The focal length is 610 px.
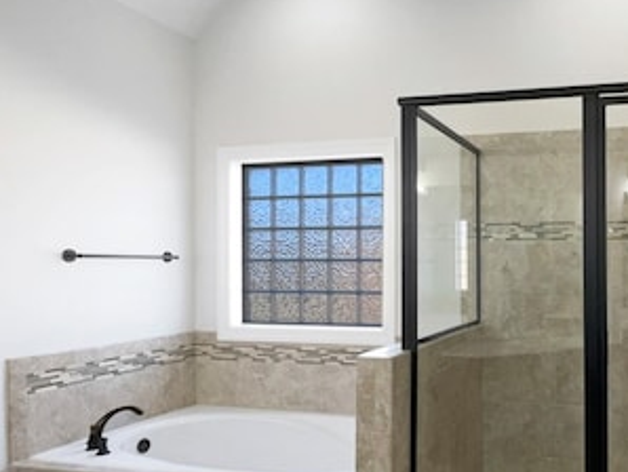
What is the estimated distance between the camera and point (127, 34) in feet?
11.9

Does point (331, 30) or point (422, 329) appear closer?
point (422, 329)

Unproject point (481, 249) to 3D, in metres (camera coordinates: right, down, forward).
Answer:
(0.81, 0.06, 2.83)

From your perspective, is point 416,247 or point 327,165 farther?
point 327,165

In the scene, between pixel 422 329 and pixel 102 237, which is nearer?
pixel 422 329

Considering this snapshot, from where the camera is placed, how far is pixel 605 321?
2002mm

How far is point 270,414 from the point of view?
350cm

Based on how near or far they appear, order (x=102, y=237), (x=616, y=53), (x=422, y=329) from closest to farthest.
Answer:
(x=422, y=329), (x=616, y=53), (x=102, y=237)

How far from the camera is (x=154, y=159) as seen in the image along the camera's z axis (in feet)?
12.3

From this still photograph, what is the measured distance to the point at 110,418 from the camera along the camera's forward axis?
3199 mm

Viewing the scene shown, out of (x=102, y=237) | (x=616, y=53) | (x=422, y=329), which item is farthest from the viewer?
(x=102, y=237)

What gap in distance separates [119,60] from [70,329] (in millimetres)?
1410

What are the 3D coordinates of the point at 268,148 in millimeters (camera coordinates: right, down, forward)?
(-222, -493, 3731)

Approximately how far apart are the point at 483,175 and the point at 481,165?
5 cm

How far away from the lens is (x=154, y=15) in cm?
376

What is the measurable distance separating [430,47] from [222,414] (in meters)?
2.33

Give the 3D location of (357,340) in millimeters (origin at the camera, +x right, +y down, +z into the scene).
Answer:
(256, 586, 3406)

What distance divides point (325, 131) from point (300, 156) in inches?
8.4

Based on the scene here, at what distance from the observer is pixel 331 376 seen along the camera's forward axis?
135 inches

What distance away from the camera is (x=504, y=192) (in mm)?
2864

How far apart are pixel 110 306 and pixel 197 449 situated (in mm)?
888

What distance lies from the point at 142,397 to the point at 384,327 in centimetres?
135

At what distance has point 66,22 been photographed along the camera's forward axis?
132 inches
